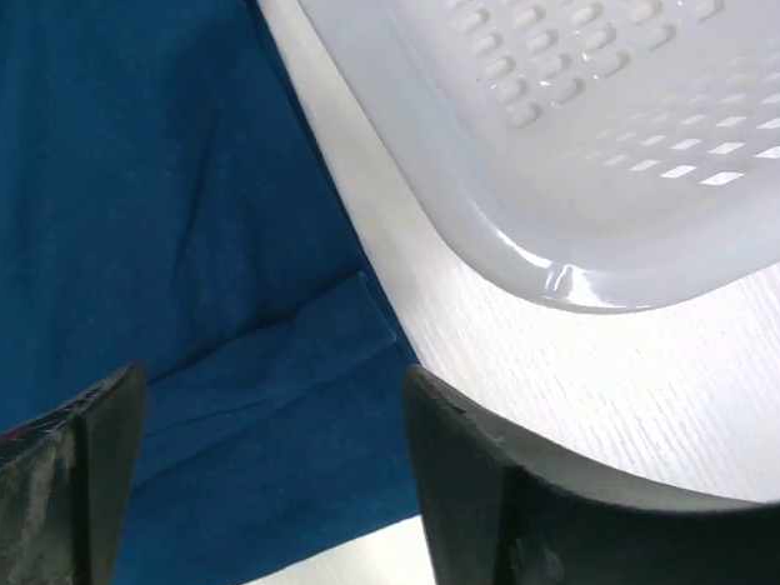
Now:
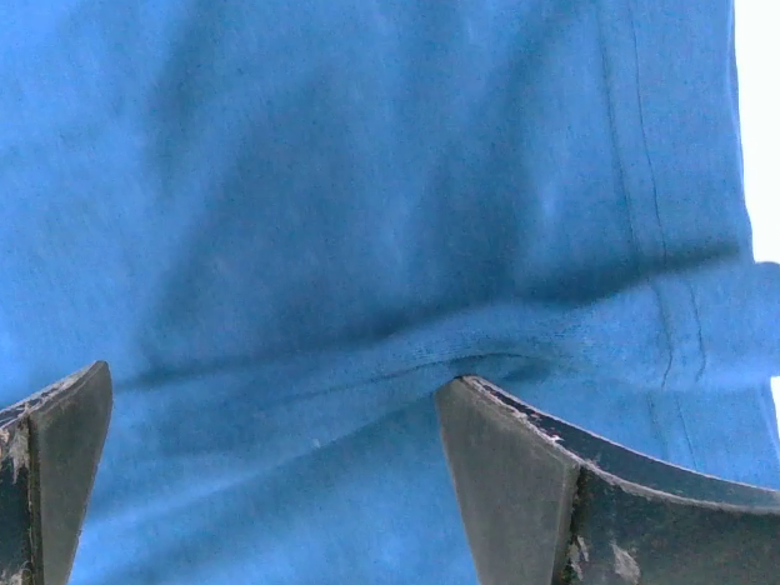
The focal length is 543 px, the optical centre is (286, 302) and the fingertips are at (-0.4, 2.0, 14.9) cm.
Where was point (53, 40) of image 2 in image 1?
out of view
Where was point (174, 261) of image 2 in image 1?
[42, 342]
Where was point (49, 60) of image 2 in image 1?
out of view
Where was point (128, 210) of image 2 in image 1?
[7, 315]
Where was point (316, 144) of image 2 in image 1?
[110, 253]
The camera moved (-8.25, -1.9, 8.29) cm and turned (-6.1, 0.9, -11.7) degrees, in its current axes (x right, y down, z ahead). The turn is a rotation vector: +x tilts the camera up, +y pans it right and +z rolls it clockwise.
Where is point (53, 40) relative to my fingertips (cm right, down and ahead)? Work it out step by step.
Match in image 1: out of view, so can't triangulate
Estimated depth ≈ 16.1 cm
Right of the camera ≈ -7.0 cm
Down from the camera ≈ -7.9 cm
From the fingertips = (right, down, depth) - fingertips = (-7.0, -7.9, 16.1) - (-0.4, 2.0, 14.9) = (-6.6, -9.9, 1.2) cm
Would closing now pinch that exact spot? no
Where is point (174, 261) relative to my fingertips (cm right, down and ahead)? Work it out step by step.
Match in image 1: (42, 342)
Lens distortion: small
Corrected for the turn = (42, 342) rotated by (6.1, -0.9, 11.7) degrees = (34, 233)
Shift in x = 34 - 174 = -140 px
Pixels from centre = 34 - 286 = -252 px
Depth = (focal length × move right - pixels from centre × move ahead) / shift = (543 × (-8.25) - (-252) × 8.29) / (-140) = (-4479.75 - (-2089.08)) / (-140) = -2390.67 / (-140) = 17.1 cm
Right of the camera = (x - centre x) × depth / focal length = (174 - 286) × 17.1 / 543 = -3.5 cm
Down from the camera = (y - centre y) × depth / focal length = (261 - 302) × 17.1 / 543 = -1.3 cm
From the fingertips = (right, down, depth) - fingertips = (-3.5, -1.3, 17.1) - (-0.4, 2.0, 14.9) = (-3.1, -3.3, 2.2) cm
Would closing now pinch that exact spot? no
